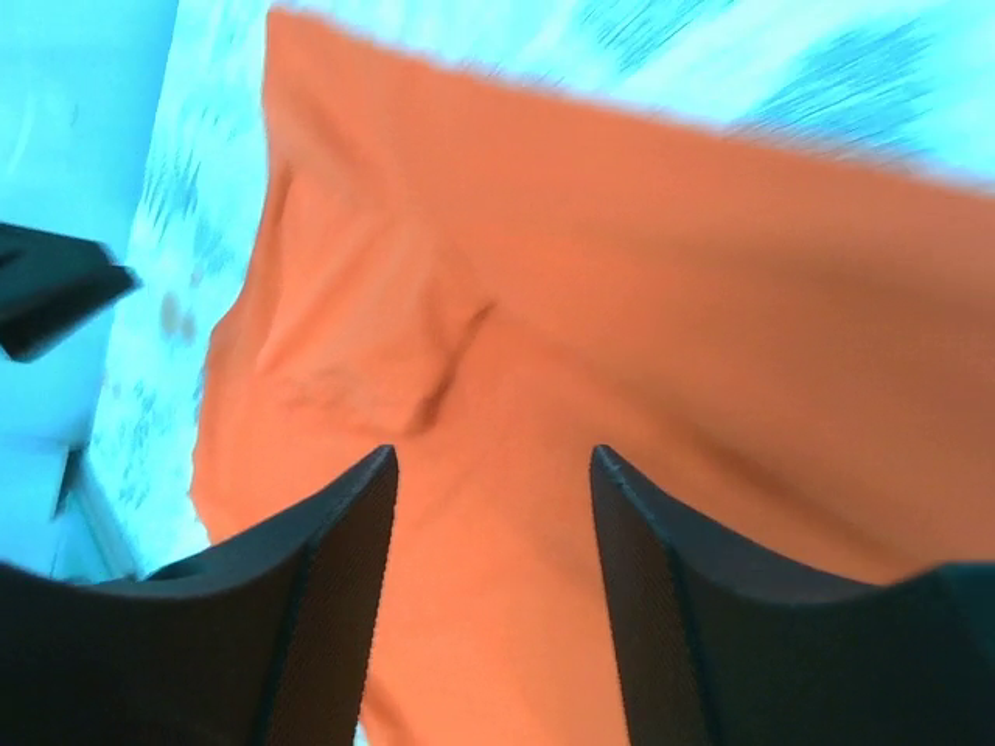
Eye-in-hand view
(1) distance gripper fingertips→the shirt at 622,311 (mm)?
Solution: Approx. 106 mm.
